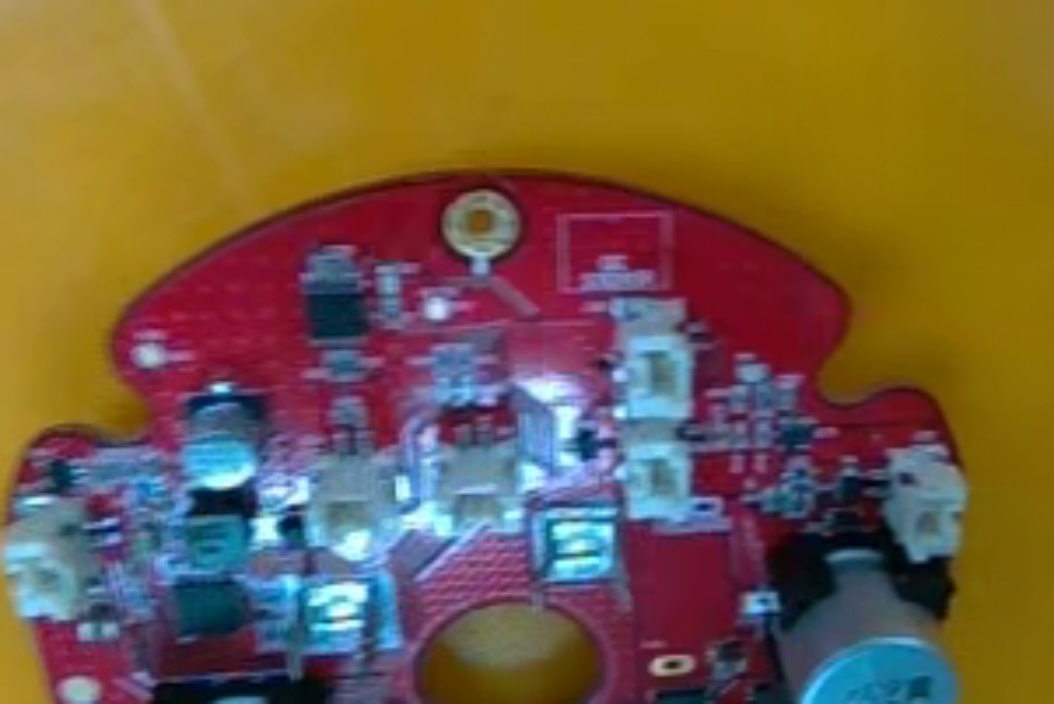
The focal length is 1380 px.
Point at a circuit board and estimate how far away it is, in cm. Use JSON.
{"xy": [502, 551], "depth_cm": 13.4}
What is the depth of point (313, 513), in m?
0.121
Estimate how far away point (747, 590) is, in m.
0.141
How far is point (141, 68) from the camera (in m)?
0.125
